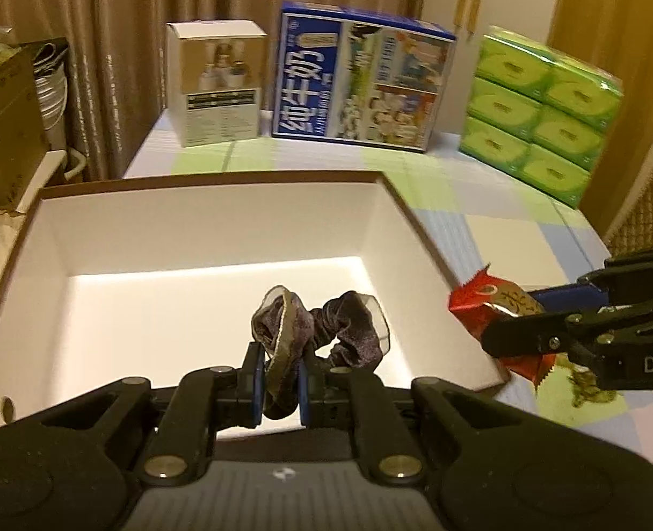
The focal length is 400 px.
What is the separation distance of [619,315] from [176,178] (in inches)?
13.78

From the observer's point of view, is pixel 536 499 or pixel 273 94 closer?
pixel 536 499

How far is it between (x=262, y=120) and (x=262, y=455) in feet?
1.943

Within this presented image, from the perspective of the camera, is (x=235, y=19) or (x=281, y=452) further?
(x=235, y=19)

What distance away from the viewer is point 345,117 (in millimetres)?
645

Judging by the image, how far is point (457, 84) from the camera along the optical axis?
976 millimetres

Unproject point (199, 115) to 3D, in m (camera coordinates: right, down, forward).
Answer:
(-0.195, -0.235, 0.570)

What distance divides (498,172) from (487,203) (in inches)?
5.35

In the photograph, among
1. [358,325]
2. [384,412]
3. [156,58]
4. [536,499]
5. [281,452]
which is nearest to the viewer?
[536,499]

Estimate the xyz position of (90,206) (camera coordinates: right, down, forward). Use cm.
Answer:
(-22.1, -5.5, 32.6)

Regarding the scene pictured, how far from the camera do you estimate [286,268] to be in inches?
17.50

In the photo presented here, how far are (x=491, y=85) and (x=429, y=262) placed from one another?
1.562 feet

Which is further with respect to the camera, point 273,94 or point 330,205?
point 273,94

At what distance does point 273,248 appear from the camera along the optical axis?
0.429 metres

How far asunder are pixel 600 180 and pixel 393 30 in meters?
0.795

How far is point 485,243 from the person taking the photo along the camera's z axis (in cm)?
54.4

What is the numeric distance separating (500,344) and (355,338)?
7.4cm

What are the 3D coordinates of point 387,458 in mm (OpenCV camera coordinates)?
(11, 34, 64)

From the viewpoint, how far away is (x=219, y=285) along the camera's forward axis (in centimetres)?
41.1

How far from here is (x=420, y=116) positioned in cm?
65.2

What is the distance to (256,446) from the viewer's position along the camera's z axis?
195 millimetres

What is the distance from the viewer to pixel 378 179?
1.323ft

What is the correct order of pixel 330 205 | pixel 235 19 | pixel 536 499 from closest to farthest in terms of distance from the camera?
pixel 536 499
pixel 330 205
pixel 235 19
